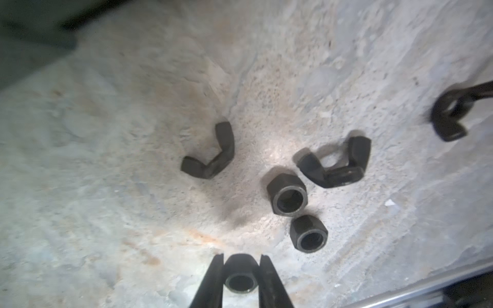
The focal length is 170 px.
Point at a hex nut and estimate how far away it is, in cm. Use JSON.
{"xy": [309, 233], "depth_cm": 10.3}
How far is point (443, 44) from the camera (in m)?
0.074
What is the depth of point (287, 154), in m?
0.091
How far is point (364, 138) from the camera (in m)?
0.089
